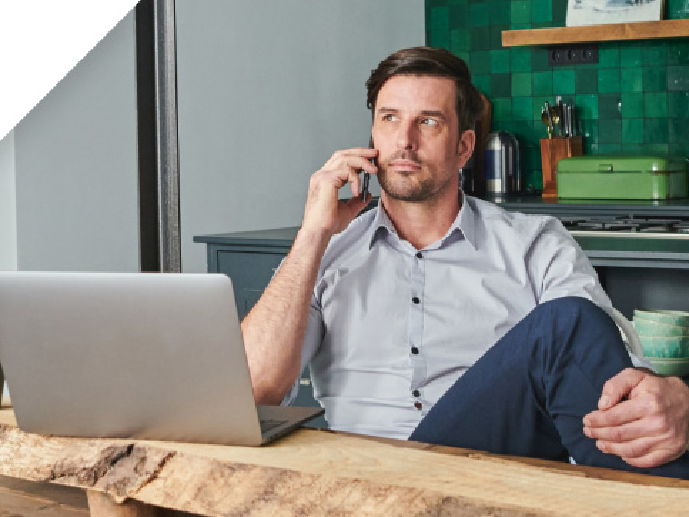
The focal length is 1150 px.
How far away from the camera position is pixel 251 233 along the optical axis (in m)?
3.54

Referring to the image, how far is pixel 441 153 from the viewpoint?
6.92ft

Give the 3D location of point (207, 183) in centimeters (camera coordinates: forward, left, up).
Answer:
(400, 48, 26)

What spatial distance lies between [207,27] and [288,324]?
7.50ft

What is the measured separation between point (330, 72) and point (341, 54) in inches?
4.2

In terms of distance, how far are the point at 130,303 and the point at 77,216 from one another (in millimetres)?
2470

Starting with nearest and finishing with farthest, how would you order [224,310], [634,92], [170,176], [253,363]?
[224,310] → [253,363] → [170,176] → [634,92]

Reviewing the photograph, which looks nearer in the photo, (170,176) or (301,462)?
(301,462)

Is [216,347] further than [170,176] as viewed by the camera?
No

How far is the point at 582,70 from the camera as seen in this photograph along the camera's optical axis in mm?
4685

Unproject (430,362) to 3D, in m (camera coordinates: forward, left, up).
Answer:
(2.03, -0.15, -0.18)

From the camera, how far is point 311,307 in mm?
2080

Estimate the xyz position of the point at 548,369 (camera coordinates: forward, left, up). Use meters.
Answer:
(1.54, -0.27, -0.15)

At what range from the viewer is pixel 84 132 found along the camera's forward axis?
12.0ft

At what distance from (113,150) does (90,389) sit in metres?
2.46

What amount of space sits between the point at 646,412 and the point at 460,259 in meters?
0.73

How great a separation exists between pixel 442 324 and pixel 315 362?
241 mm

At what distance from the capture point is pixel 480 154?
15.7 feet

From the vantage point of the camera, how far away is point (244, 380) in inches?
51.4

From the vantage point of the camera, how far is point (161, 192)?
152 inches

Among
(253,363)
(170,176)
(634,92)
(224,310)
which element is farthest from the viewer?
(634,92)

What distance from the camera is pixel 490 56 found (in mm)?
4901

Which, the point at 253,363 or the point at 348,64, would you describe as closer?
the point at 253,363
